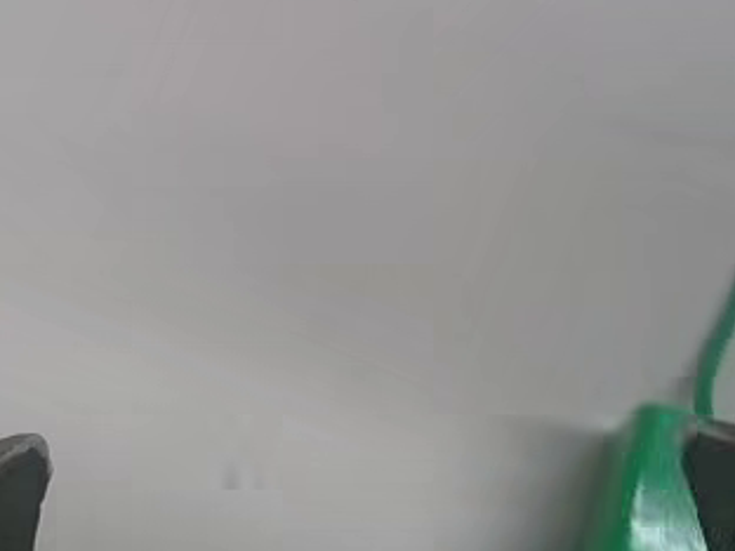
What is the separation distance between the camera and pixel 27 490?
0.09 m

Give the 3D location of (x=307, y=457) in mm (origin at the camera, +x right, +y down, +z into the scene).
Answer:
(-11, 34, 172)

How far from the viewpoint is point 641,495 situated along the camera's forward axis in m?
0.14

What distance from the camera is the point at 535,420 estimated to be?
17.4 centimetres

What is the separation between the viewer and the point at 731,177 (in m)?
0.19

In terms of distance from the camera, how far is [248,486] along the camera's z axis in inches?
6.64

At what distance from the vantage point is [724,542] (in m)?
0.09

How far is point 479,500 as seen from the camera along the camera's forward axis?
0.17 m

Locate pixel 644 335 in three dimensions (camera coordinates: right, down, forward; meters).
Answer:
(0.052, 0.012, 0.179)

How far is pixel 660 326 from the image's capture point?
180 mm

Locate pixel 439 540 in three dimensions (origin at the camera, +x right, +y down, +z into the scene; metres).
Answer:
(0.013, 0.048, 0.165)

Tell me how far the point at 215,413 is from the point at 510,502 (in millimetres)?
57

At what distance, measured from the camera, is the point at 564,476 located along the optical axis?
168 millimetres

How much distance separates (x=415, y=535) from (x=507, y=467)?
0.02 m
